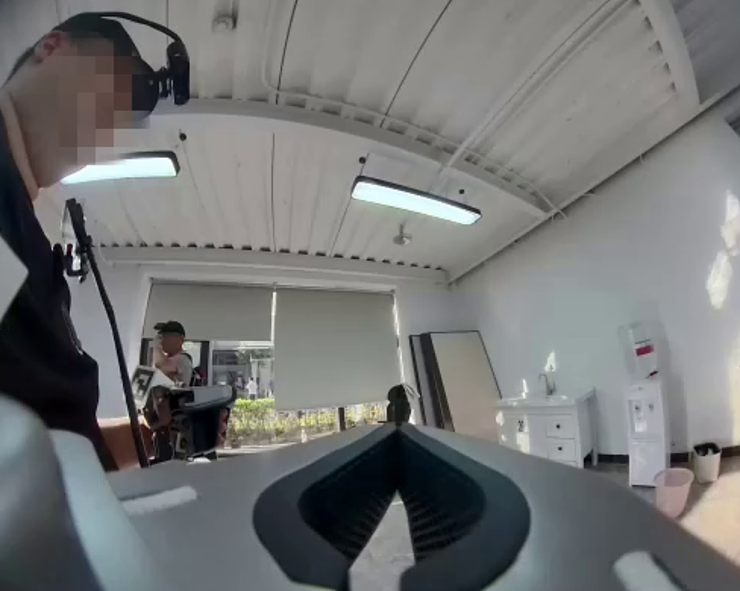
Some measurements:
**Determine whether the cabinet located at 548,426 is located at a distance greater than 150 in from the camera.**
No.

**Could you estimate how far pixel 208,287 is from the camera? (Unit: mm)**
Looks like 2849 mm.

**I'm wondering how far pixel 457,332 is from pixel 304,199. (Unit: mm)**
Somewhere around 2619 mm.

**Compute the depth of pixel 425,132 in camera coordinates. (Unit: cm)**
I'd say 154.8 cm.

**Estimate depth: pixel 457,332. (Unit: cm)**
Estimated at 314.7 cm.

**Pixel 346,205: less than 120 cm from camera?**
No.

